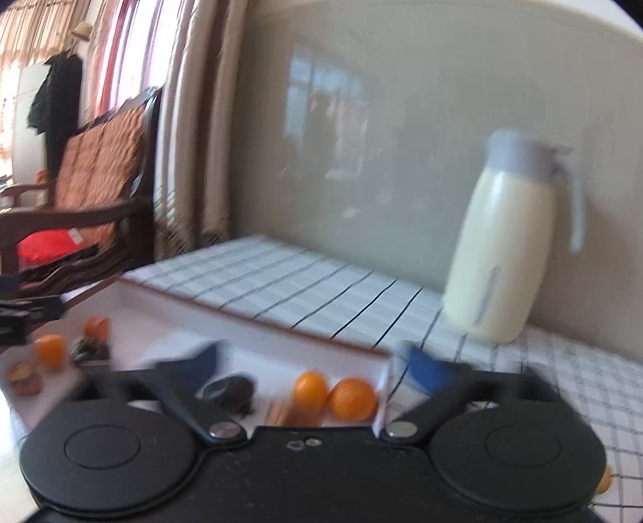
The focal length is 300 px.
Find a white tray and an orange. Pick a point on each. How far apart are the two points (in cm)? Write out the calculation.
White tray: at (155, 326), depth: about 31.4 cm
Orange: at (311, 389), depth: about 23.0 cm
Difference in the image plane: about 18.8 cm
Depth difference = 31.4 - 23.0 = 8.4 cm
Straight-line distance = sqrt(difference in the image plane^2 + depth difference^2) = sqrt(18.8^2 + 8.4^2) = 20.6 cm
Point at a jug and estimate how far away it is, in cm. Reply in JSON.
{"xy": [501, 256], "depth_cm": 31.5}
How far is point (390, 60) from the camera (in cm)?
43.9
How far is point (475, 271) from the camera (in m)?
0.343
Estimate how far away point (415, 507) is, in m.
0.036
